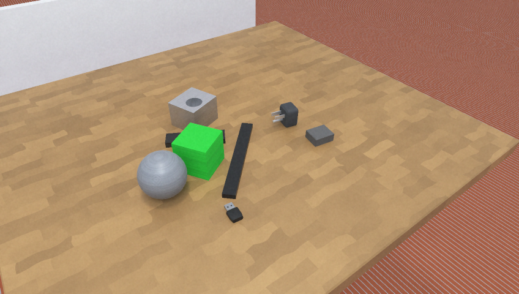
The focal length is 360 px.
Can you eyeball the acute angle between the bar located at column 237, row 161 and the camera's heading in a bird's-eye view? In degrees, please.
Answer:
7
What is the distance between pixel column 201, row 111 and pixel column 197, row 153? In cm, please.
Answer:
12
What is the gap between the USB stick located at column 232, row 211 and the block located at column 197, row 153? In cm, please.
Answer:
6
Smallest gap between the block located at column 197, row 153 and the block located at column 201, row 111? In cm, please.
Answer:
4
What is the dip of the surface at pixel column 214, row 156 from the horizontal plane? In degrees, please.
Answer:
90
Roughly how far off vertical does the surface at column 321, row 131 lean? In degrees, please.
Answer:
90
